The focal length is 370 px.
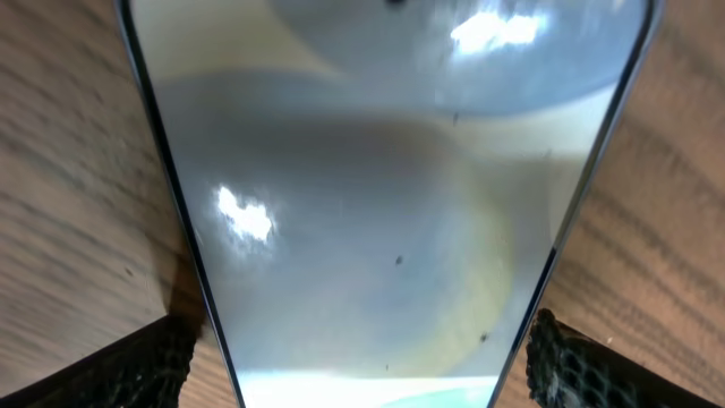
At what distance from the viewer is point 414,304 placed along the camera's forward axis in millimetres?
86

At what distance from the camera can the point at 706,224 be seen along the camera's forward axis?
8.9 cm

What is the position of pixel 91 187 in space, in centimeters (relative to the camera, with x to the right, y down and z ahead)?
(-5.5, -0.4, 7.4)

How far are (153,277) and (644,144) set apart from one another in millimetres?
113

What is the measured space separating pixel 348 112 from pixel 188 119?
1.10 inches

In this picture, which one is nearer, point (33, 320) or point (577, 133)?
point (577, 133)

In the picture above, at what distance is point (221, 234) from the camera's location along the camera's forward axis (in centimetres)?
7.7

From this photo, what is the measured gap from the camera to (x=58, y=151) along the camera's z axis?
2.72 inches

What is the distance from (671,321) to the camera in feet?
0.357

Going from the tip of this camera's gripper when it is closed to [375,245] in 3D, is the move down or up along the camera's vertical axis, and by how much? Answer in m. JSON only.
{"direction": "up", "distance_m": 0.025}

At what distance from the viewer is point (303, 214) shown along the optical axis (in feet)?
0.241

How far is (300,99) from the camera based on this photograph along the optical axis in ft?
0.204

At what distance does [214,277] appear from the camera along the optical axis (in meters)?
0.083

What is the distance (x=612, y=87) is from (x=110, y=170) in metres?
0.096

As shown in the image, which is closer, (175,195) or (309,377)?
(175,195)

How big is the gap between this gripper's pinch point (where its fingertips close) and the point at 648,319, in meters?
0.086

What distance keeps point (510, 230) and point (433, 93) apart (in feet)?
0.113

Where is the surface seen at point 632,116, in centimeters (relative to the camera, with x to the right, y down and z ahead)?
(5.3, -1.8, 7.2)

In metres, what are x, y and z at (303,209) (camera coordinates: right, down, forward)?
(-0.012, 0.001, 0.073)

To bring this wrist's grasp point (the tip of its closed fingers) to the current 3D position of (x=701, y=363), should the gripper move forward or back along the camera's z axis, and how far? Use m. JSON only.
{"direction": "forward", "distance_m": 0.027}

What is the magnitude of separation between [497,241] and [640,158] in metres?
0.035

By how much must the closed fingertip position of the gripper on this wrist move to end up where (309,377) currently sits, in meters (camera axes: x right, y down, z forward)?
(-0.013, 0.013, 0.003)

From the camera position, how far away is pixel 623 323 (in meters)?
0.108

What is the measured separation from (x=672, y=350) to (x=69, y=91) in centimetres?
17.4

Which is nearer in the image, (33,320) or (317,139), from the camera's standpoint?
(317,139)
